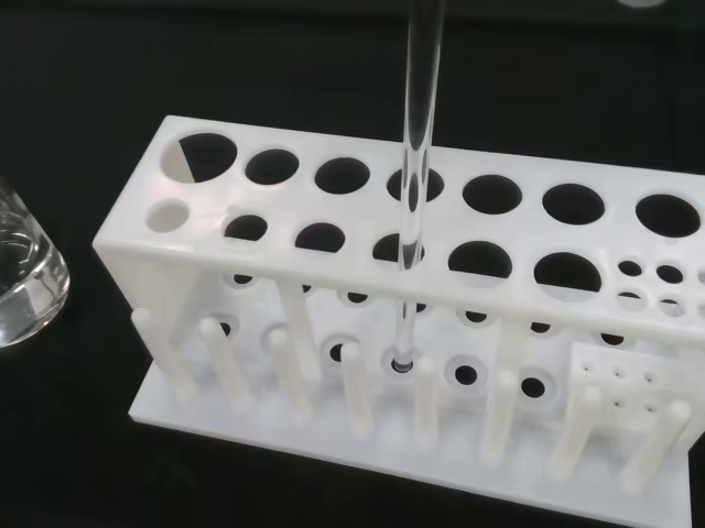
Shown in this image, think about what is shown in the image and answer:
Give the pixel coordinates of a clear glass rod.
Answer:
(419, 110)

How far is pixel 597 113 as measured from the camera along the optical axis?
39.1 centimetres

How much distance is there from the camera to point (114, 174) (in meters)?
0.391

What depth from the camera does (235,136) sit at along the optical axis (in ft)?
0.894

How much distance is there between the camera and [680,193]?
0.239 metres

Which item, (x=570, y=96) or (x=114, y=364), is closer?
(x=114, y=364)

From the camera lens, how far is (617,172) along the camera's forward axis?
246 mm

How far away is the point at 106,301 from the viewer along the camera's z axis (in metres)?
0.338

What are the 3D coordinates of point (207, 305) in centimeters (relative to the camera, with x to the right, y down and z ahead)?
(-7.1, 2.0, 32.5)

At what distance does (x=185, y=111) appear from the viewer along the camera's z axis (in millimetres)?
420

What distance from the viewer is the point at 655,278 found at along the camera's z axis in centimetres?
21.9

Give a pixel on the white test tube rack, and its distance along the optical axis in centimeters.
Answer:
(288,202), 24.9 centimeters

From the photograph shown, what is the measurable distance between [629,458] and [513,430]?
44 mm

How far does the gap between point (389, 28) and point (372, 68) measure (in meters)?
0.043

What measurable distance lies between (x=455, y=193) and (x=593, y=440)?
0.116 meters

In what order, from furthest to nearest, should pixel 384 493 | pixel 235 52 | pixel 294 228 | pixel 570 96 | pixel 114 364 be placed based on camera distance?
pixel 235 52
pixel 570 96
pixel 114 364
pixel 384 493
pixel 294 228

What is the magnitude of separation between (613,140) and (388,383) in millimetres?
196

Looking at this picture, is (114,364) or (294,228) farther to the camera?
(114,364)

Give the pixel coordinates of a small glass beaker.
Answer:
(22, 276)

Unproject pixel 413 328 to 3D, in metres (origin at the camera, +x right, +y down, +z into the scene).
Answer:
(0.025, 0.027, 0.286)
